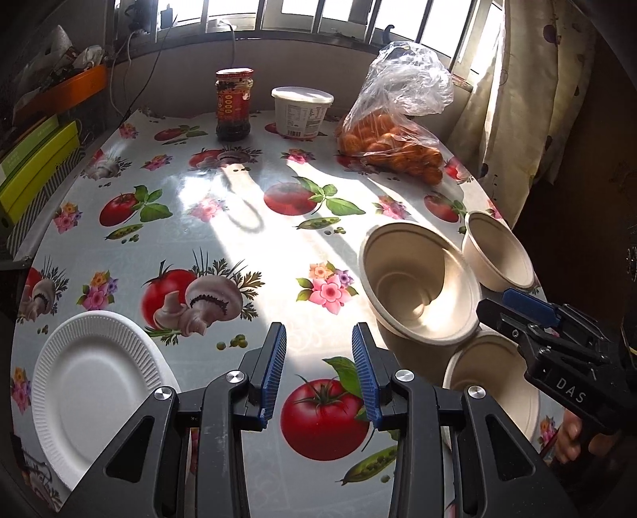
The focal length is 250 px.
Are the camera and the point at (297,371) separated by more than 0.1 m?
Yes.
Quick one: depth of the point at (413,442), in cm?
Approx. 4.8 cm.
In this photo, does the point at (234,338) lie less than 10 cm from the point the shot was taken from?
No.
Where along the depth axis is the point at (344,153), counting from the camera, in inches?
Approx. 15.6 in.
